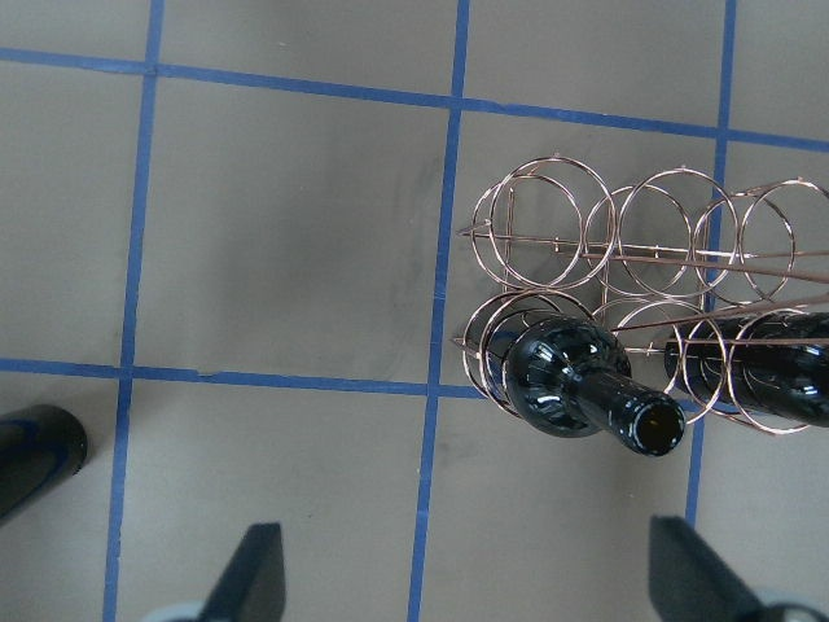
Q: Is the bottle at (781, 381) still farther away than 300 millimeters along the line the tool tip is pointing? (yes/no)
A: no
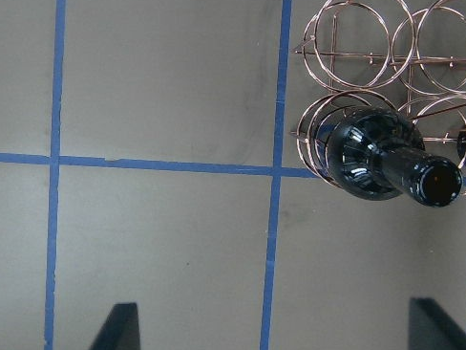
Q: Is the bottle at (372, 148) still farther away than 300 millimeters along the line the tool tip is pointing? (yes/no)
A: no
